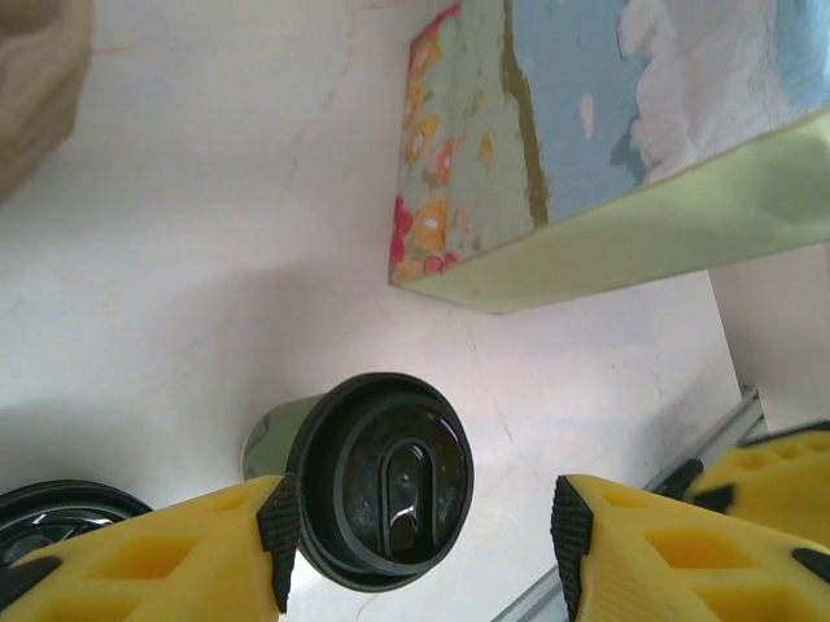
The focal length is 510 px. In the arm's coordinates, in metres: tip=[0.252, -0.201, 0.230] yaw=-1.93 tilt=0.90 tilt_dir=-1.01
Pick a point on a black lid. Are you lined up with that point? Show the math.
Black lid: at (381, 459)
Going straight down, the gripper lands at: (171, 455)
Offset right in the picture ~ 0.053 m
Offset up in the picture ~ 0.001 m
Picture right, in the arm's axes = (cos(yaw), sin(yaw)) = (cos(-1.93), sin(-1.93)) = (-0.352, -0.936)
Picture up, in the arm's axes = (-sin(yaw), cos(yaw)) = (0.936, -0.352)
Move = offset right * picture right + offset up * picture up = 0.053 * (-0.352, -0.936) + 0.001 * (0.936, -0.352) = (-0.018, -0.050) m
New position = tip + move = (0.252, -0.201) + (-0.018, -0.050) = (0.234, -0.251) m
Distance to move = sqrt((-0.018)**2 + (-0.050)**2) = 0.053 m
Lined up (within 0.02 m)? 0.053 >= 0.02, so no
